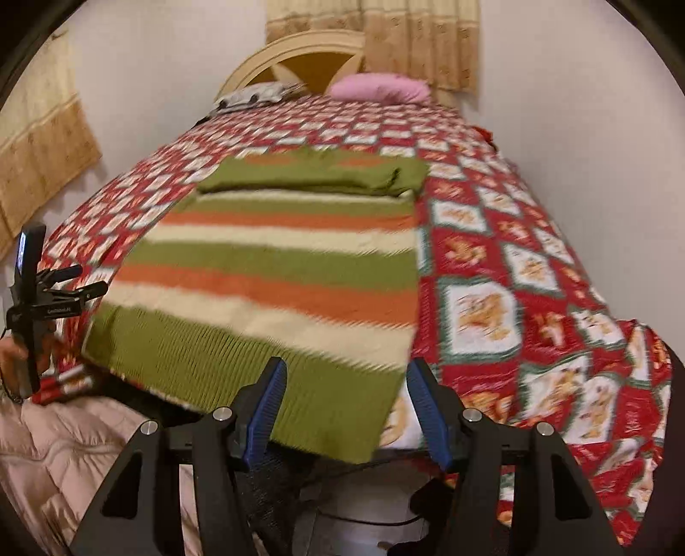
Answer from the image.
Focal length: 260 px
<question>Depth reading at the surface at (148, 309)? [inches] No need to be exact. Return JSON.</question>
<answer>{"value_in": 10}</answer>
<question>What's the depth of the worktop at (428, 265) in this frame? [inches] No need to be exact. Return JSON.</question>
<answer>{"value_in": null}</answer>
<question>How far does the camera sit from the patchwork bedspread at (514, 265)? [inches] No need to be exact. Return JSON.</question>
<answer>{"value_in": 11}</answer>
